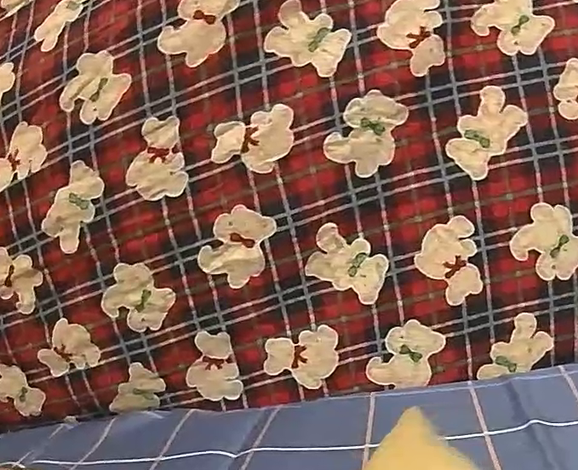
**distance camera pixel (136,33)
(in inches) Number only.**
17.9

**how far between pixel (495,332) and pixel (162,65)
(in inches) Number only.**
15.5

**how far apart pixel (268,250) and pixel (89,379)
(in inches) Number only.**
9.3

